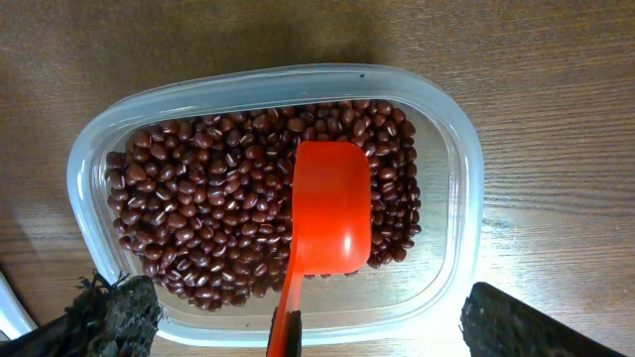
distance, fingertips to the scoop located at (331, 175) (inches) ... 2
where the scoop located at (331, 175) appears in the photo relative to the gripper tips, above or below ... above
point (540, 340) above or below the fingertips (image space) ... below
